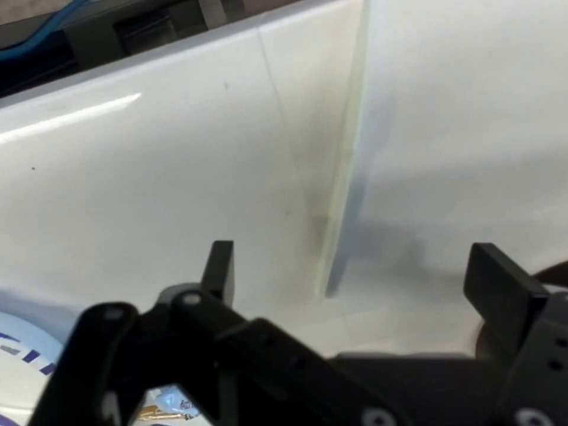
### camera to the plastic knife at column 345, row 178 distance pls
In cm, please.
19

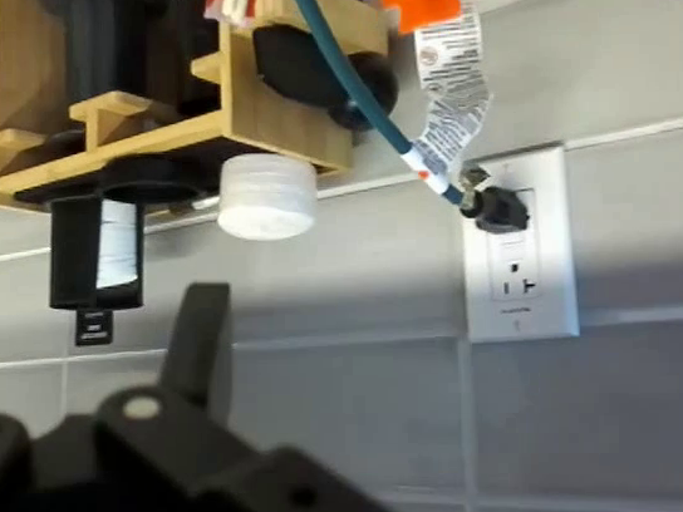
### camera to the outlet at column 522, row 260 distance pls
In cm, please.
56

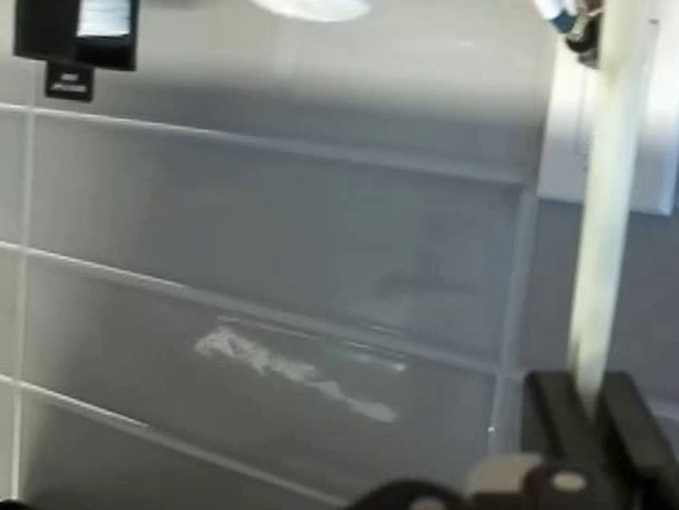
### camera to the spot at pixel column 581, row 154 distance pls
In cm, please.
49

